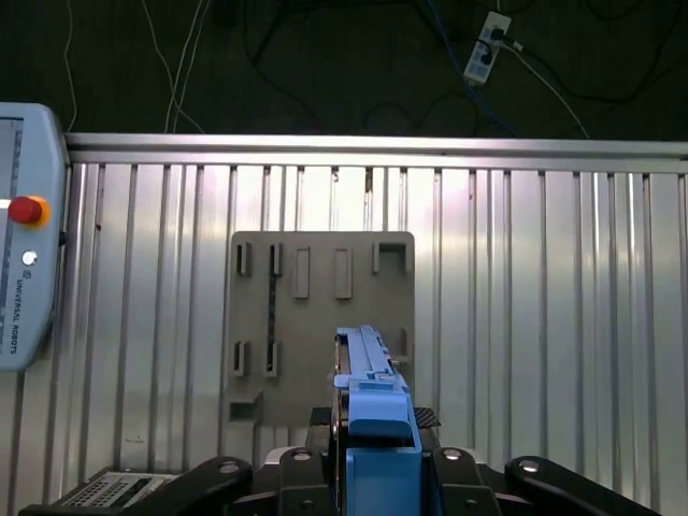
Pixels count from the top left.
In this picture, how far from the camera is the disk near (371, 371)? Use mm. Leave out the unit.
156
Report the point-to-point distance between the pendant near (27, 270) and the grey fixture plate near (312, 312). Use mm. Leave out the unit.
314
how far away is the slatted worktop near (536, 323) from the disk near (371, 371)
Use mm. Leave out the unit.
387
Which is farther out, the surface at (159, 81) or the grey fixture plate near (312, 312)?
surface at (159, 81)
